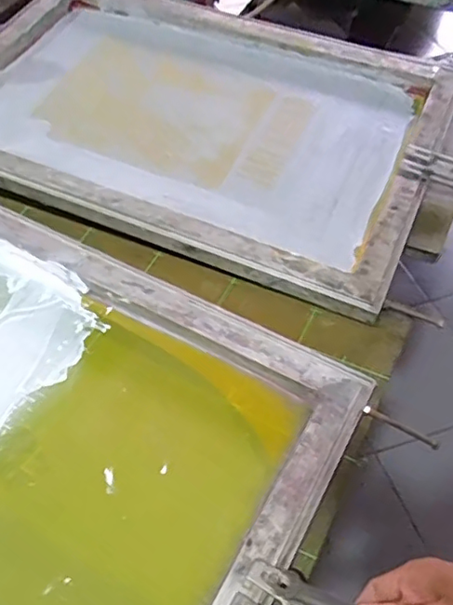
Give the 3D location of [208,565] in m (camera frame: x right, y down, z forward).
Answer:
(-0.015, 0.230, 0.491)

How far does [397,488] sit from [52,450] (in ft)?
3.782

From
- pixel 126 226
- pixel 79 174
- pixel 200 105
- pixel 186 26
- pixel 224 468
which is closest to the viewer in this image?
pixel 224 468

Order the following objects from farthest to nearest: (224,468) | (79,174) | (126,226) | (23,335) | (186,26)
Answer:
(186,26) > (79,174) > (126,226) > (23,335) > (224,468)

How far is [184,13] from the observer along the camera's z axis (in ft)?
3.512

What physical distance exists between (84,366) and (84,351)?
0.069ft

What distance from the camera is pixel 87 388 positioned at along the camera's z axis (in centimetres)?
59.1

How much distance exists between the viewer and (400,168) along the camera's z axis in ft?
2.616

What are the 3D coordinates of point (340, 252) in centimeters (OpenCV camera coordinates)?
(14.4, -6.2, 76.0)

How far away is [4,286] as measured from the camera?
26.79 inches

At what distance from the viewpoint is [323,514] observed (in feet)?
1.707

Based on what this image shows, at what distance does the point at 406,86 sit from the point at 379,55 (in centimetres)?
7.3

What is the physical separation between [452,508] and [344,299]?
3.452 feet

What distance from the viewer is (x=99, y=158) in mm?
807

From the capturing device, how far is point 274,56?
1010 millimetres

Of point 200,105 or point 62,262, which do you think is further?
point 200,105

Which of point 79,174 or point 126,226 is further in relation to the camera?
point 79,174

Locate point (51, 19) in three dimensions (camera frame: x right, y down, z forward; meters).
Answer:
(-0.320, -0.514, 1.083)

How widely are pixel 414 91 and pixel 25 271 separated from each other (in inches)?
26.11

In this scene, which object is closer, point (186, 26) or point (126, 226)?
point (126, 226)

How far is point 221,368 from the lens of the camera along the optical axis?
61.8 cm

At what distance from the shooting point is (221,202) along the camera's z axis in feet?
2.521

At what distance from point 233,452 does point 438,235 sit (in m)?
0.419
